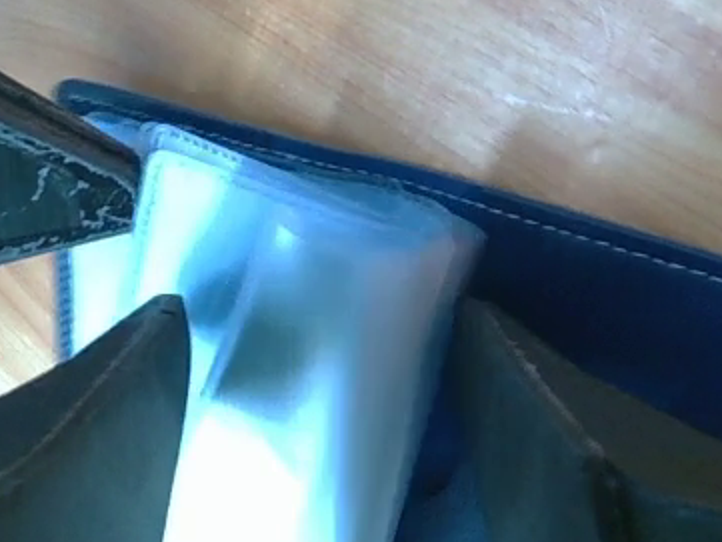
farther from camera (pixel 551,439 vs pixel 713,401): pixel 713,401
pixel 463,503 z distance from camera: 16.6 centimetres
Euclidean pixel 41,41–pixel 463,503: 14.3 centimetres
direct distance pixel 551,439–pixel 207,515: 9.0 centimetres
